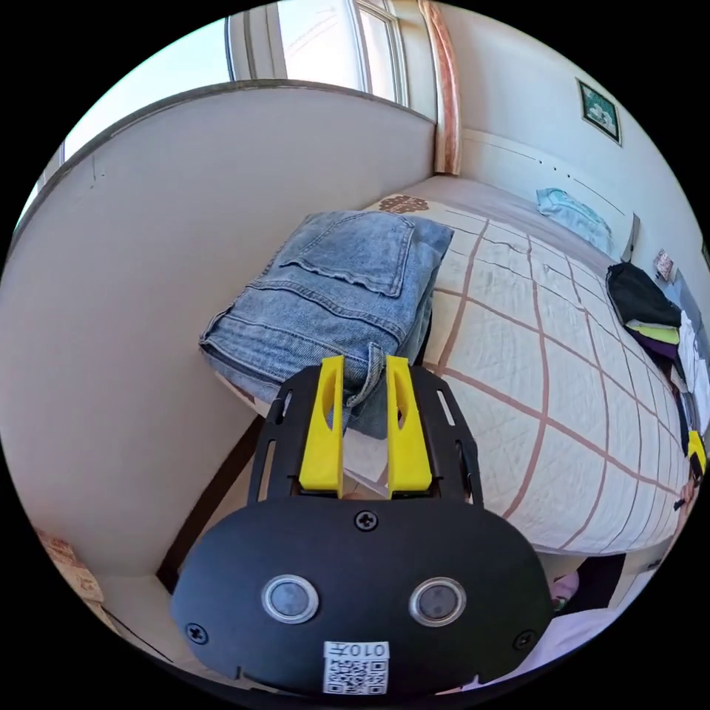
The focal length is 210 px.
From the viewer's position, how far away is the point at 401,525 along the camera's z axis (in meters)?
0.046
